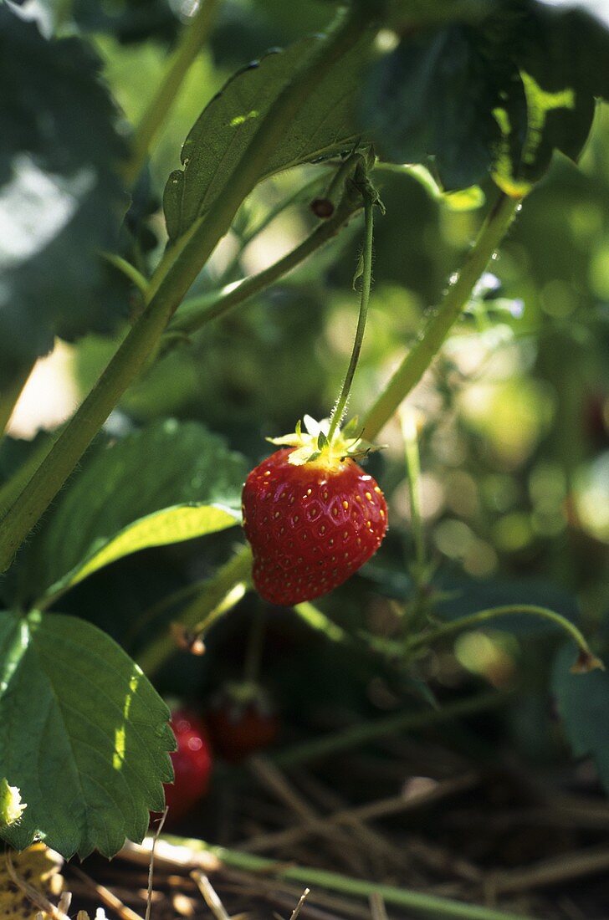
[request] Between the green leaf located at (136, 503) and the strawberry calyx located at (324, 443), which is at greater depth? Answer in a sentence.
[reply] Comparing how far the green leaf located at (136, 503) and the strawberry calyx located at (324, 443) are from the camera, the farther is the green leaf.
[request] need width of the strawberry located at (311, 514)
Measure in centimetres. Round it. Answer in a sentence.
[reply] A grasp on the strawberry located at (311, 514) requires a jaw opening of about 3 centimetres.
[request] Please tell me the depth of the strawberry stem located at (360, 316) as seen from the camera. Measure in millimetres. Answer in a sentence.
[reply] Along the camera's viewing axis, the strawberry stem located at (360, 316) is 270 millimetres out.
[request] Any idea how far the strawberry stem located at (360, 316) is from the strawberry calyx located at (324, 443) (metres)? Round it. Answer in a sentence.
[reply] The straight-line distance between the strawberry stem located at (360, 316) and the strawberry calyx located at (324, 443) is 0.03 metres.
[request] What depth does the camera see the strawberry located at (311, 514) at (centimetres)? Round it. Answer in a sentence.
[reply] The depth of the strawberry located at (311, 514) is 29 centimetres.
